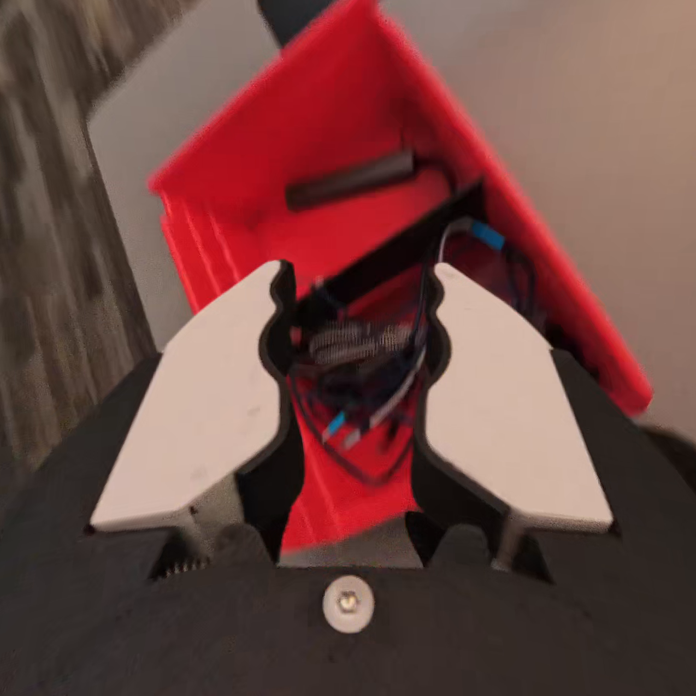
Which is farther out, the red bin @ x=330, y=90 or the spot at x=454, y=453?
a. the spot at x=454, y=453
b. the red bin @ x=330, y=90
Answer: b
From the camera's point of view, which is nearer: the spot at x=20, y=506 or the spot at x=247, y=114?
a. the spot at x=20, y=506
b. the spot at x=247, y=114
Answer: a
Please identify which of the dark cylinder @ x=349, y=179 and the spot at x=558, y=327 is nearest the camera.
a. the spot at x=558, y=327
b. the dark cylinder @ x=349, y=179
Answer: a
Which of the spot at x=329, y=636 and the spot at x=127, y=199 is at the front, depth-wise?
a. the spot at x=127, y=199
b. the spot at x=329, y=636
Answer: b
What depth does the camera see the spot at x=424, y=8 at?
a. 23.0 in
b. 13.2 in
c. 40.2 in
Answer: b
